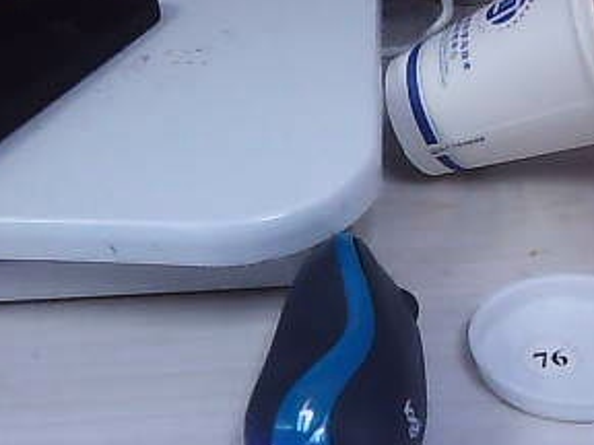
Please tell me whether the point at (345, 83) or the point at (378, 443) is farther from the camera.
Farther: the point at (345, 83)
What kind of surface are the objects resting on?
They are resting on a pale surface with a faint wood-like grain.
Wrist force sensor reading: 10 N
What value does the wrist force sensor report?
10 N.
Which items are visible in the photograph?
A cup, a gripper-like dark and blue object, a round white lid or dish, a white rounded-corner object, and a black object.
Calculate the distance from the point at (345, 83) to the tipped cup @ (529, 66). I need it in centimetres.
The distance is about 6.8 centimetres.
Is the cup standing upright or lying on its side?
Lying on its side.
